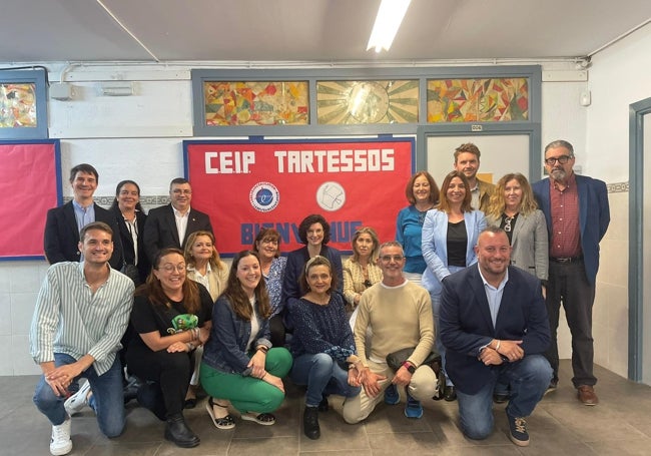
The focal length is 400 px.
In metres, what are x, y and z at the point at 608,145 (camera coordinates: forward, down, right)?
(3.65, -0.75, 2.58)

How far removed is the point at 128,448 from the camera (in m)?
2.44

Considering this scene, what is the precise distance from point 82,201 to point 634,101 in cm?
455

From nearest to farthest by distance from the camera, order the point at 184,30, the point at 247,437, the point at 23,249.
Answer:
the point at 247,437, the point at 184,30, the point at 23,249

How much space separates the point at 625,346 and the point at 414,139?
2.57m

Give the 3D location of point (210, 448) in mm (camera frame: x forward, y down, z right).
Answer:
(2408, 1324, -689)

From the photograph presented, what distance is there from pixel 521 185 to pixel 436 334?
4.11 ft

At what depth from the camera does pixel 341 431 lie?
2.56 meters

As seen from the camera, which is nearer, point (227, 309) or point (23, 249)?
point (227, 309)

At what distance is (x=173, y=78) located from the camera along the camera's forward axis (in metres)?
3.83

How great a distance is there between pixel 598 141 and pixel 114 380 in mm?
4482

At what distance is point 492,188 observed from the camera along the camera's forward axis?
3201mm

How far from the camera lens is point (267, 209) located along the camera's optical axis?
3.92 m

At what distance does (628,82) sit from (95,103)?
4788 millimetres

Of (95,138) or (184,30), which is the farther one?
(95,138)

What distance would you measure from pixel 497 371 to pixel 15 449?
9.88 ft

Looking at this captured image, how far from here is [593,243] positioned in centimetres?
292

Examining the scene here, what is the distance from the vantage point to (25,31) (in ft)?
10.5

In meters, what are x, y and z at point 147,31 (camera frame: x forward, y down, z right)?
(3.21, -1.57, -1.42)

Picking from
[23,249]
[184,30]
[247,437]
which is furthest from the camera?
[23,249]

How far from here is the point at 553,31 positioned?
334 centimetres

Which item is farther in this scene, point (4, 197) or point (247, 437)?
point (4, 197)

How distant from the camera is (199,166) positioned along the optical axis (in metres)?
3.84
